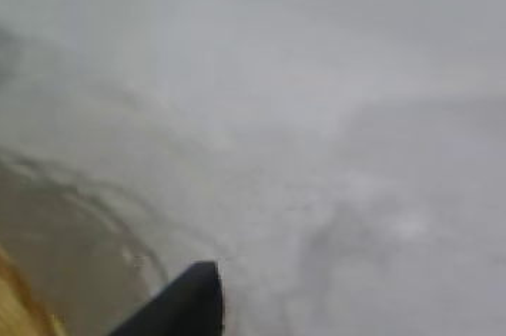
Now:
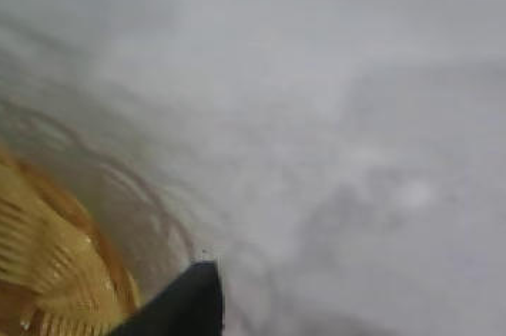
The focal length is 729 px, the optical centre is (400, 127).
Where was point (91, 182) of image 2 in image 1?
[24, 230]
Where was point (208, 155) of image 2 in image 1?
[149, 199]
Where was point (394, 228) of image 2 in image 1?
[346, 272]
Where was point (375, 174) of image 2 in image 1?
[326, 214]
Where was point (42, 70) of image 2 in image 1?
out of view
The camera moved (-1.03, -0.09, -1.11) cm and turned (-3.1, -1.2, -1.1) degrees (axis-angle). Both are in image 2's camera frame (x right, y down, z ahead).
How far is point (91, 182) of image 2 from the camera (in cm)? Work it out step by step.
In image 1: (24, 230)
Lens distortion: small
Without the rotation = (24, 230) rotated by (3.1, 1.2, 1.1) degrees = (44, 182)
Shift in x = 44 - 91 = -47 px
Pixels from centre = 44 - 400 = -356 px
Depth = (focal length × move right - pixels from centre × move ahead) / shift = (729 × (-1.03) - (-356) × (-1.11)) / (-47) = (-750.87 - 395.16) / (-47) = -1146.03 / (-47) = 24.4 cm
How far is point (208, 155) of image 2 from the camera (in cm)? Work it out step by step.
In image 1: (149, 199)
Lens distortion: small
Without the rotation = (149, 199) rotated by (3.1, 1.2, 1.1) degrees = (166, 154)
Shift in x = 166 - 208 = -42 px
Pixels from centre = 166 - 400 = -234 px
Depth = (focal length × move right - pixels from centre × move ahead) / shift = (729 × (-1.03) - (-234) × (-1.11)) / (-42) = (-750.87 - 259.74) / (-42) = -1010.61 / (-42) = 24.1 cm
